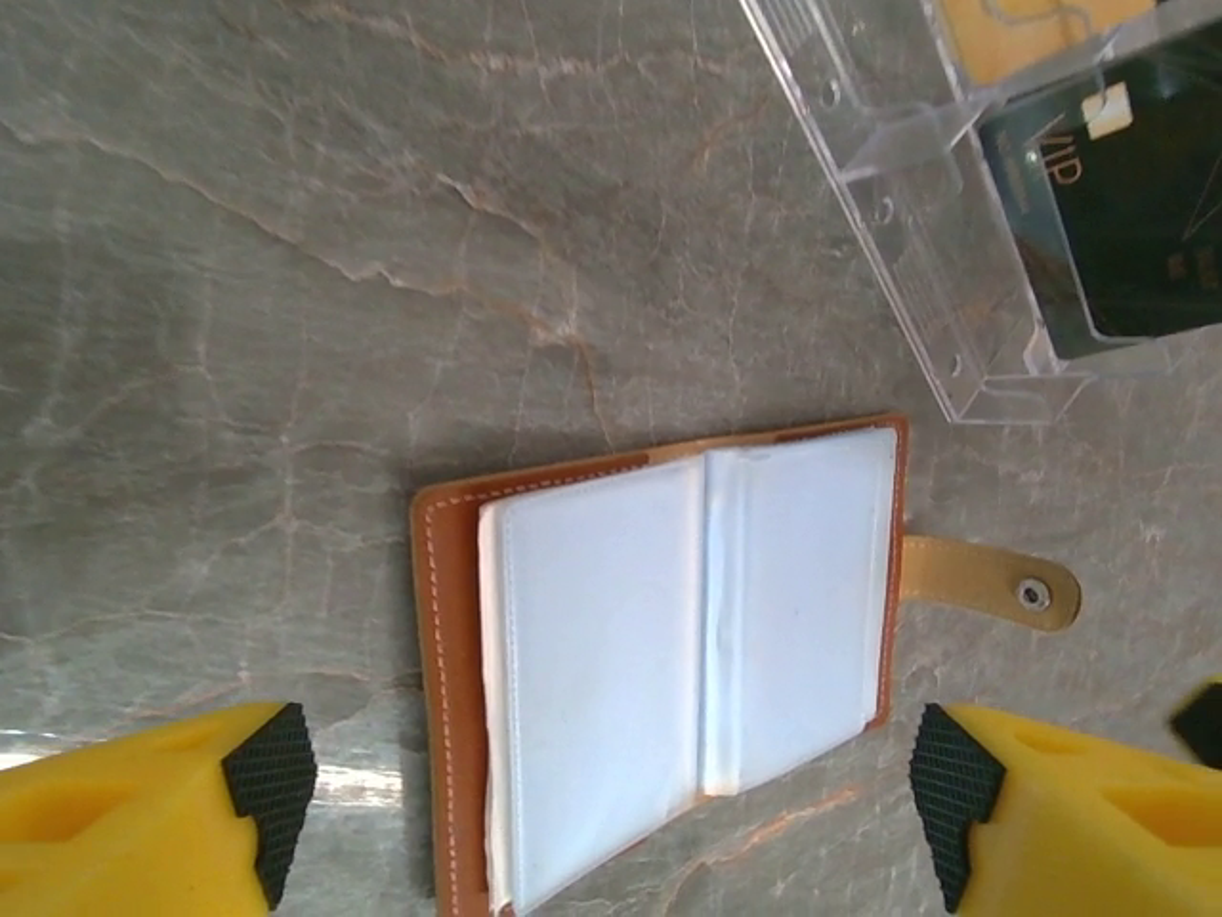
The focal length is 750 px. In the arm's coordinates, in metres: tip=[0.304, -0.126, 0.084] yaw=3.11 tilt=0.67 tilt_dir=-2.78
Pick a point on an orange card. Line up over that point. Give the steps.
Orange card: pixel (1032, 29)
Spot straight below the gripper: (415, 585)
Offset right in the picture ≈ 0.136 m
Offset up in the picture ≈ 0.110 m
Picture right, in the arm's axes = (cos(yaw), sin(yaw)) = (cos(3.11), sin(3.11)) = (-1.000, 0.032)
Picture up, in the arm's axes = (-sin(yaw), cos(yaw)) = (-0.032, -1.000)
Move = offset right × picture right + offset up × picture up = 0.136 × (-1.000, 0.032) + 0.110 × (-0.032, -1.000) = (-0.140, -0.106) m
New position = tip + move = (0.304, -0.126) + (-0.140, -0.106) = (0.164, -0.232) m
Distance to move = √((-0.140)² + (-0.106)²) = 0.176 m
Lined up before moving (within 0.02 m)? 0.176 ≥ 0.02, so no
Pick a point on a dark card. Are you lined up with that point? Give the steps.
Dark card: pixel (1137, 213)
Spot straight below the gripper: (415, 585)
Offset right in the picture ≈ 0.181 m
Offset up in the picture ≈ 0.073 m
Picture right, in the arm's axes = (cos(yaw), sin(yaw)) = (cos(3.11), sin(3.11)) = (-1.000, 0.032)
Picture up, in the arm's axes = (-sin(yaw), cos(yaw)) = (-0.032, -1.000)
Move = offset right × picture right + offset up × picture up = 0.181 × (-1.000, 0.032) + 0.073 × (-0.032, -1.000) = (-0.183, -0.067) m
New position = tip + move = (0.304, -0.126) + (-0.183, -0.067) = (0.121, -0.193) m
Distance to move = √((-0.183)² + (-0.067)²) = 0.195 m
Lined up (within 0.02 m)? 0.195 ≥ 0.02, so no
